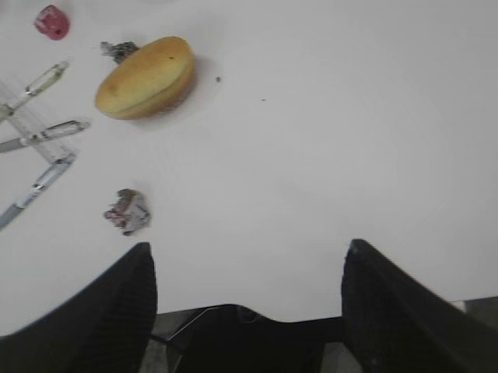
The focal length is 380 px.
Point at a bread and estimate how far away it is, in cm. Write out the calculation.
Pixel: (154, 78)
Endpoints: (102, 113), (192, 53)
Apparent size = √((192 - 102)² + (113 - 53)²) = 108 px
True size ≈ 11.1 cm
Distance = focal length · true size / apparent size = 380 · 11.1 / 108 = 39.1 cm
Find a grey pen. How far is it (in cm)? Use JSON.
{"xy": [59, 166], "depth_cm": 45.2}
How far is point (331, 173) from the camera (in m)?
0.37
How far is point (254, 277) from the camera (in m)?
0.38
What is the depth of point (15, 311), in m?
0.45
